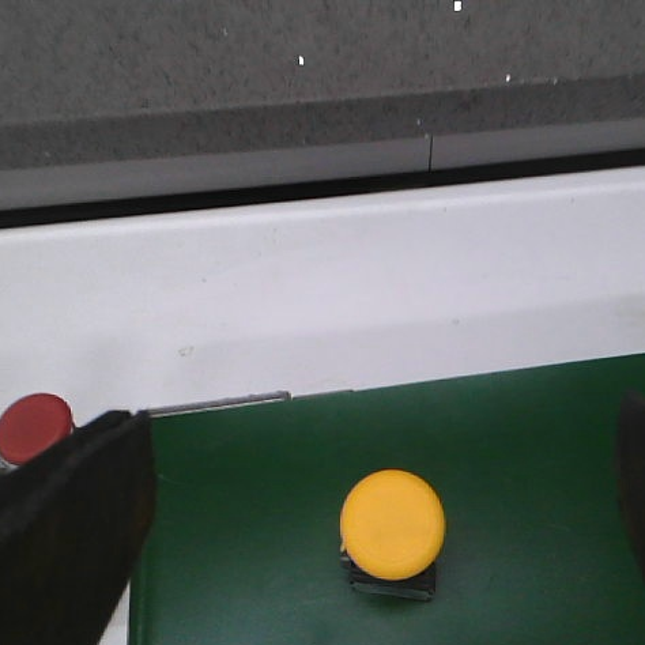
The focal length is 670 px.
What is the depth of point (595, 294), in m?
0.452
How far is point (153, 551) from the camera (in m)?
0.308
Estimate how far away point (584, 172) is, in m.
0.513
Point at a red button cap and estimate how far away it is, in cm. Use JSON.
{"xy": [34, 426], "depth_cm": 33.3}
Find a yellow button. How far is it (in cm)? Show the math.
Pixel: (393, 523)
Edges: (354, 486), (430, 562)
Apparent span = √((430 - 354)² + (562 - 486)²) = 107 px
Real span ≈ 4.0 cm
Depth = focal length × real span / apparent span = 670 × 4.0 / 107 = 25.0 cm
